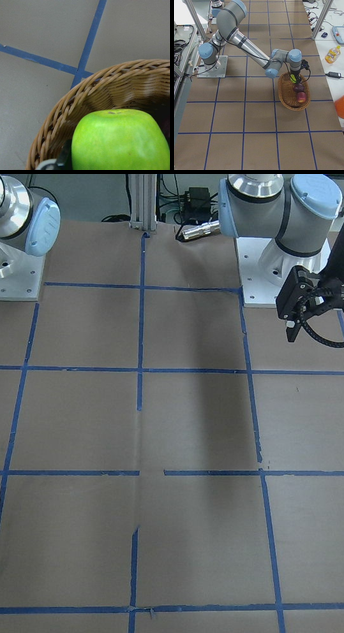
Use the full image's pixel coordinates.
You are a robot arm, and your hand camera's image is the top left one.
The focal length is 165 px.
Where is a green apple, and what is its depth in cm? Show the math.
Position in the image: (121, 141)
Edges: (72, 139), (165, 139)
Span in pixels = 165 - 72 = 93 px
Physical span ≈ 8.4 cm
Distance = focal length * physical span / span in pixels = 165 * 8.4 / 93 = 14.9 cm
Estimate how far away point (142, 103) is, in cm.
20.9
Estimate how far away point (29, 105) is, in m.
0.215
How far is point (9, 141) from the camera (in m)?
0.209
